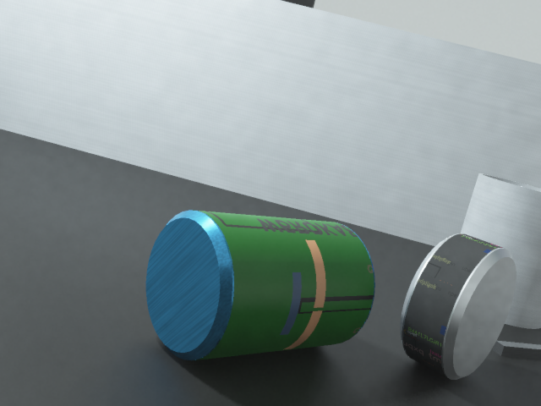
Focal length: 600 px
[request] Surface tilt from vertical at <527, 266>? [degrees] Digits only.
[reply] 1
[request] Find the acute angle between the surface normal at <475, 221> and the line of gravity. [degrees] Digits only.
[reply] 90
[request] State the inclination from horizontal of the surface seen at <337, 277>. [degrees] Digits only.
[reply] 65
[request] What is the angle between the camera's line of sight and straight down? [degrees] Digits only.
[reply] 80
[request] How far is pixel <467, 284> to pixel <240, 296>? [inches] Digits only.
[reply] 5
